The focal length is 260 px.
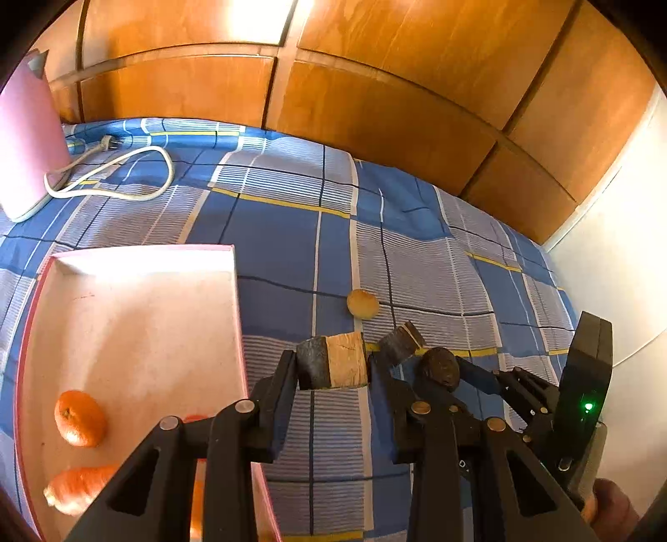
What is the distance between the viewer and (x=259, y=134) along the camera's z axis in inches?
12.92

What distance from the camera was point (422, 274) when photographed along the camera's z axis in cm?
28.2

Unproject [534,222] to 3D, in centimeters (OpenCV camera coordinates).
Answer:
(52.1, -17.3, 48.7)

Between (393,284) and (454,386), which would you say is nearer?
(454,386)

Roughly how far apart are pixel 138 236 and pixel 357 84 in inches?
13.44

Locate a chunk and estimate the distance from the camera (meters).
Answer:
[332, 360], 0.109 meters

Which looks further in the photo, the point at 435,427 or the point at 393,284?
the point at 393,284

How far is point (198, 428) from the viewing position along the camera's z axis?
6.8 cm

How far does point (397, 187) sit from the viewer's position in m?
0.346

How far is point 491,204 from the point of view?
1.489 feet

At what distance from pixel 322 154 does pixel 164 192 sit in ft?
0.709

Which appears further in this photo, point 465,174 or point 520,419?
point 465,174

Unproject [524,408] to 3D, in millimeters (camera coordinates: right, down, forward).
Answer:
(155, 95, 146)

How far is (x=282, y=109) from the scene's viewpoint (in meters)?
0.309

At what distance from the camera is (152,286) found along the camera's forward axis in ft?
0.566

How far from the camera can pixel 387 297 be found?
25.0 centimetres

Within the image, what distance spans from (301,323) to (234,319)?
6.1 centimetres

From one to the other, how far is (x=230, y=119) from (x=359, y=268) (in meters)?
0.308
